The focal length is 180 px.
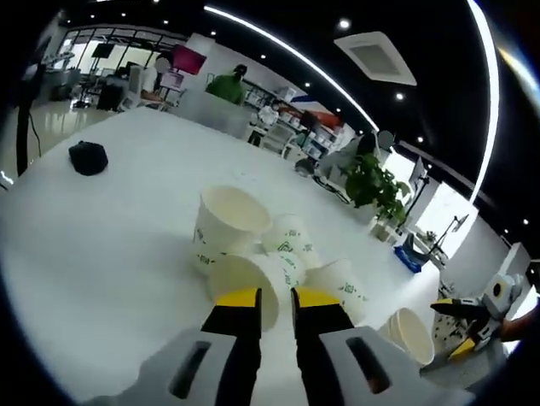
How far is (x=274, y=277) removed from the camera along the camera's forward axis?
0.408 ft

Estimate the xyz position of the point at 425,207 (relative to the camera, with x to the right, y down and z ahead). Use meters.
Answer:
(4.425, 0.123, 3.767)

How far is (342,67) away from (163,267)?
13.530ft

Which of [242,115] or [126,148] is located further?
[242,115]

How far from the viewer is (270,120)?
12.541ft

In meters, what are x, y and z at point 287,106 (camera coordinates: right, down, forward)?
(0.508, -2.825, 4.770)

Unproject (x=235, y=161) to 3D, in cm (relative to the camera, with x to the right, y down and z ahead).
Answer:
(-11.9, -14.2, 59.9)

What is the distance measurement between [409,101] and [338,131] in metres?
3.452

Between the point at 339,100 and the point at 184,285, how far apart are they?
597.4cm

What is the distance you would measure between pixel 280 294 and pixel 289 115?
547.3 centimetres

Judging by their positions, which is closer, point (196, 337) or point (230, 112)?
point (196, 337)

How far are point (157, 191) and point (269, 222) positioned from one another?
204 millimetres

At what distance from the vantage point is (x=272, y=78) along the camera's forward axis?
4442mm

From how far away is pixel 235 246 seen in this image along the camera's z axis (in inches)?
5.88

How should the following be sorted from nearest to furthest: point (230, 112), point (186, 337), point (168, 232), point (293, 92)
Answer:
point (186, 337) → point (168, 232) → point (230, 112) → point (293, 92)

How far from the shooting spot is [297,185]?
73.7cm

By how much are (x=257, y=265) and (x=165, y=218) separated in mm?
165

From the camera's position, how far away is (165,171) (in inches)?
12.45

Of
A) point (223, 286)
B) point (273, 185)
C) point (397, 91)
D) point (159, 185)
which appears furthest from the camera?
point (397, 91)

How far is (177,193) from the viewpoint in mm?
279

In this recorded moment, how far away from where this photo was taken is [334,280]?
0.608 feet

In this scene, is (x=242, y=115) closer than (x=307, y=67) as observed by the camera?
Yes

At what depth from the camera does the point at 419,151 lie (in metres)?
3.820
